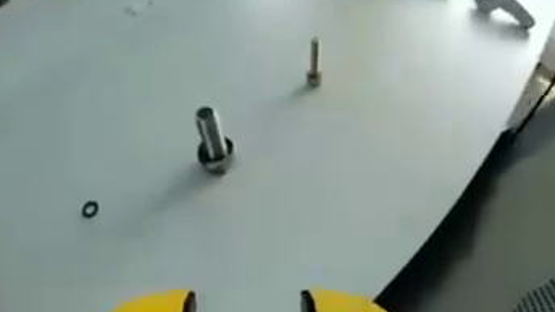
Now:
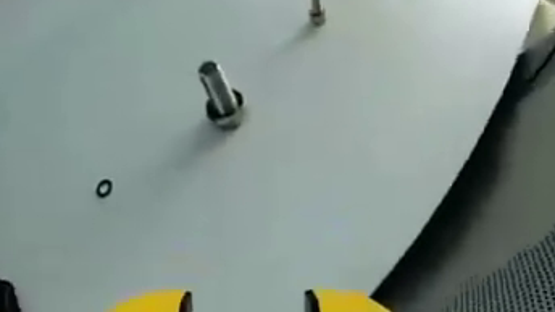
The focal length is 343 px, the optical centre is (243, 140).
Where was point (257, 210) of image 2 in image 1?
[233, 252]
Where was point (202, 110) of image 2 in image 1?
[194, 152]
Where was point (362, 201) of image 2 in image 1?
[334, 254]
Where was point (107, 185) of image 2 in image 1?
[93, 206]
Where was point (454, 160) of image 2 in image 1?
[428, 224]
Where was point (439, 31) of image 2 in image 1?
[429, 102]
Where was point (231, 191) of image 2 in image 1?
[211, 231]
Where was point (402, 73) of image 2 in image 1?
[388, 139]
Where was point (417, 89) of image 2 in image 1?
[400, 155]
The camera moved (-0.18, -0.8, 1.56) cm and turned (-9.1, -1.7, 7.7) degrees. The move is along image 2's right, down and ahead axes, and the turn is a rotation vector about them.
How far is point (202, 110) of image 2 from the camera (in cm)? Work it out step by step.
Match in image 1: (194, 152)
Lens distortion: small
Without the rotation = (194, 152) rotated by (9.1, 1.7, -7.7) degrees = (202, 103)
Disparity in y = 103 - 110 = -7 px, too small to triangulate
Depth by eye ≈ 32.9 cm
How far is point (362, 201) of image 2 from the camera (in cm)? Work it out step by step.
Match in image 1: (334, 254)
Lens distortion: too large to triangulate
Depth by eye ≈ 25.1 cm
